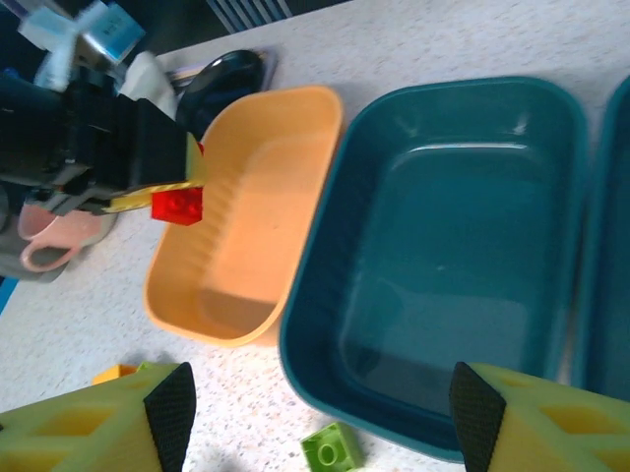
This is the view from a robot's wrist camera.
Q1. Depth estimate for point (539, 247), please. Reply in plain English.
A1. I'd estimate 10.5 in.

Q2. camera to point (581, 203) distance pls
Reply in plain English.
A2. 8.2 in, roughly.

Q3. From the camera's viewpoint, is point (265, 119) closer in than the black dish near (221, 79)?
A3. yes

